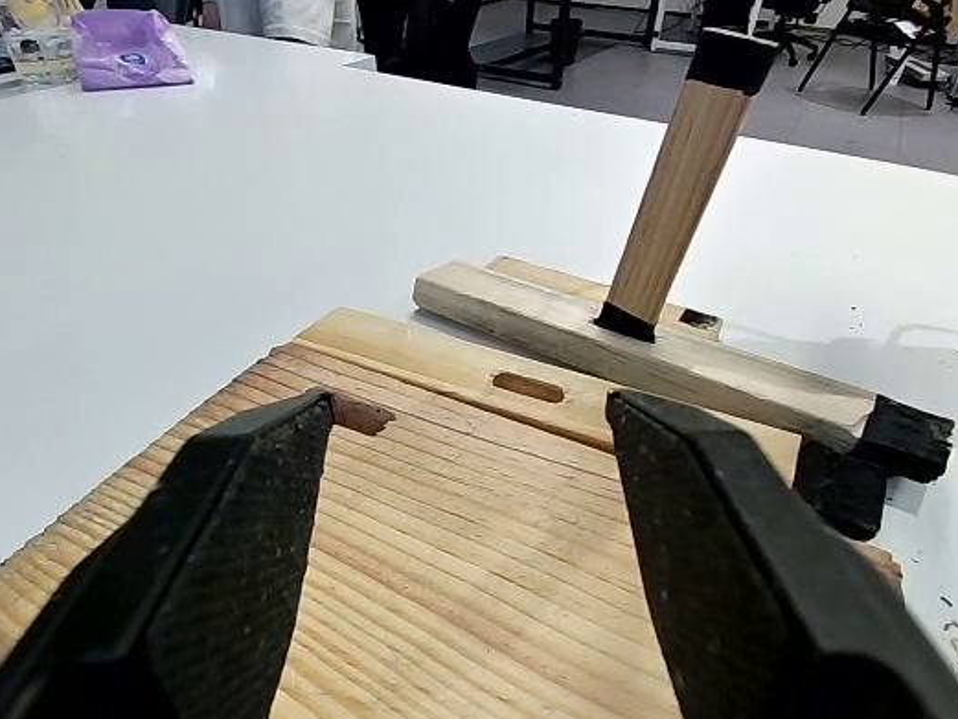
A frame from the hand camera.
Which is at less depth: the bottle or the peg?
peg
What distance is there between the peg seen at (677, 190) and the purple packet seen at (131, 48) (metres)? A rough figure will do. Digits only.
0.68
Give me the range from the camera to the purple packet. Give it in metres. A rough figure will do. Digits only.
0.63
